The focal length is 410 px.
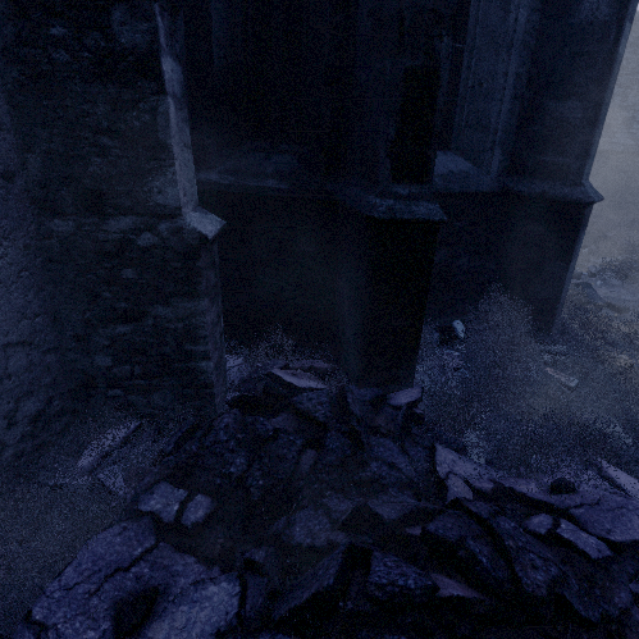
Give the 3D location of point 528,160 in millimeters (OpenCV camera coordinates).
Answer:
(2959, -2264, 5586)

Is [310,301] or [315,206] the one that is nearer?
[315,206]

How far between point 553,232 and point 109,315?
561 cm

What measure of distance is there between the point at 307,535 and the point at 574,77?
19.7 feet

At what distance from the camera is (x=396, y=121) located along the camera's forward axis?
3.42 metres

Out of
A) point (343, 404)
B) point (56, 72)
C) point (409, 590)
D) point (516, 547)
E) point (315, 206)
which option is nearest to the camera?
point (409, 590)

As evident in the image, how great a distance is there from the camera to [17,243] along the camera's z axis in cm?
307

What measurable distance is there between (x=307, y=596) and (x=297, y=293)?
3.36m

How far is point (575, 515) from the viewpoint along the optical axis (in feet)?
9.96

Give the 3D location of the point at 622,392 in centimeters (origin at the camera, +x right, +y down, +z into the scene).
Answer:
(367, 86, 499)

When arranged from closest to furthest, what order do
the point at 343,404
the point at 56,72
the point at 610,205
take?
the point at 56,72
the point at 343,404
the point at 610,205

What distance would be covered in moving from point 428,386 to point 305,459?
207 cm

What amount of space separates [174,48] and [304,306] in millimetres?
3079

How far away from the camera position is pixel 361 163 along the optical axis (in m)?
4.18

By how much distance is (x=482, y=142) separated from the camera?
5.54m

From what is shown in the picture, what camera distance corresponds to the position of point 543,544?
9.22 ft

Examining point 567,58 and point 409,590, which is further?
point 567,58

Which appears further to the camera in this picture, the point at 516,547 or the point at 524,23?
the point at 524,23

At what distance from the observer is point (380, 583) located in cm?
229

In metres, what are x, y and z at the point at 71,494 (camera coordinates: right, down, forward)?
(-1.84, 1.29, 3.20)

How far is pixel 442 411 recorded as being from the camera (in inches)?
176

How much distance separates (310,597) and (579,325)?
603 cm

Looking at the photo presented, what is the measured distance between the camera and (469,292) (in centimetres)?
613
